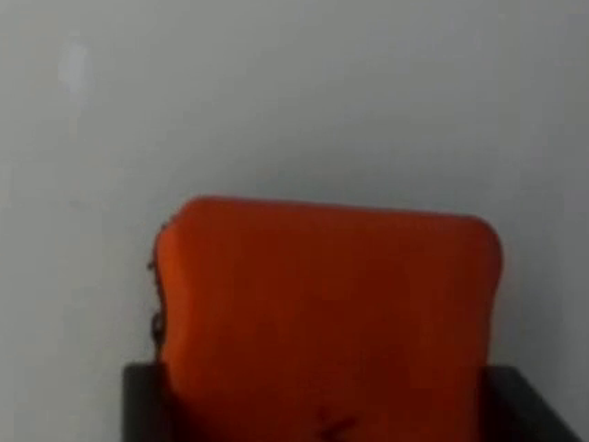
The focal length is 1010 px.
Operator: Give me the depth of the orange eraser at x=329, y=393.
Robot: Roughly 6.2 inches.
Operator: Out of pixel x=513, y=411 and pixel x=300, y=159, which is closer in?
Robot: Pixel x=513, y=411 is nearer.
Operator: Is it pixel x=225, y=379 or pixel x=355, y=33 that's closer to the camera?
Robot: That's pixel x=225, y=379.
